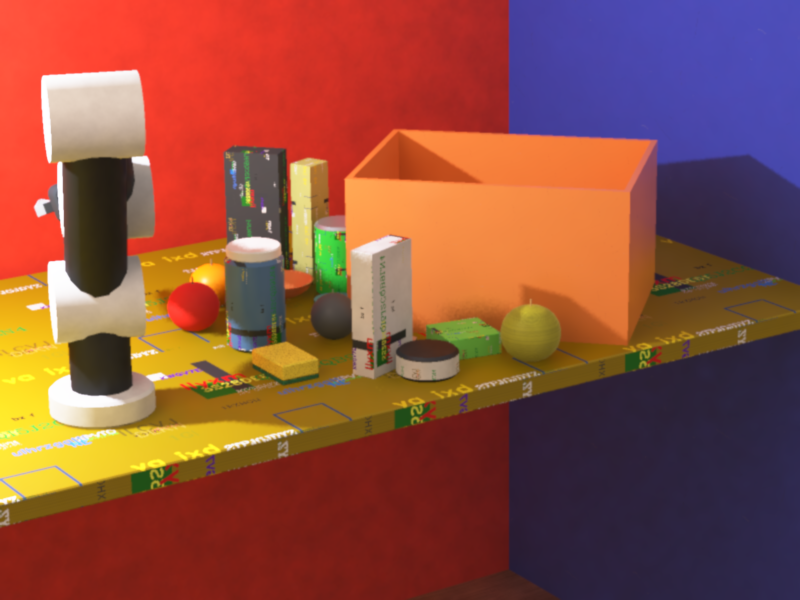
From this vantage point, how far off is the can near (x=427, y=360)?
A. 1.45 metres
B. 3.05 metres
B. 3.05 metres
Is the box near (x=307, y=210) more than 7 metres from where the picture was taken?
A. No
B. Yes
A. No
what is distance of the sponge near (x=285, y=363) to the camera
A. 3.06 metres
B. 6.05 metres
A. 3.06 metres
